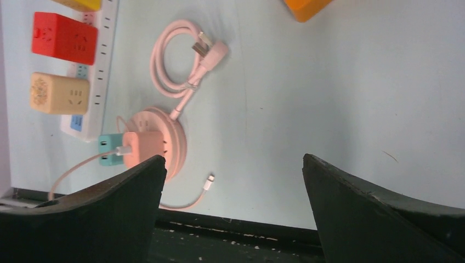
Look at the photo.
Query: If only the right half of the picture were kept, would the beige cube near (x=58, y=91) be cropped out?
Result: yes
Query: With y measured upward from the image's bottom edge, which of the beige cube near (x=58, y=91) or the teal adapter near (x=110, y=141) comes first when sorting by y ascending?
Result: the teal adapter
